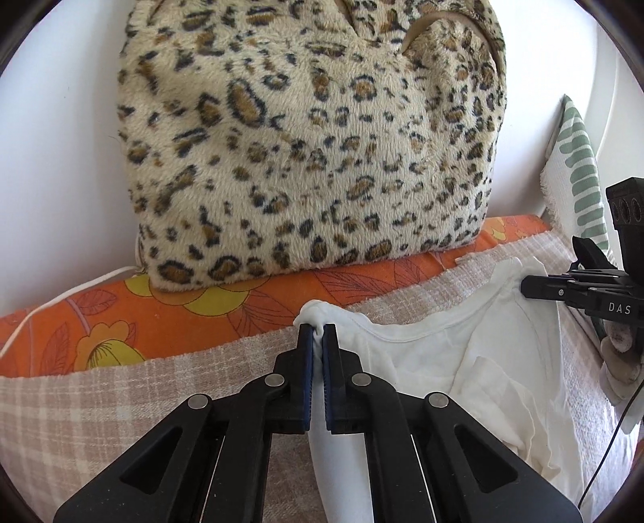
the camera and the white shirt at 435,354 more than 10 inches apart?
=> no
the camera and the orange floral sheet at 120,322 more than 4 inches apart?
=> yes
the camera and the leopard-print cushion at 314,153 more than 3.6 inches apart?
=> yes
the camera and pixel 383,299 more than 20 inches apart?
=> no
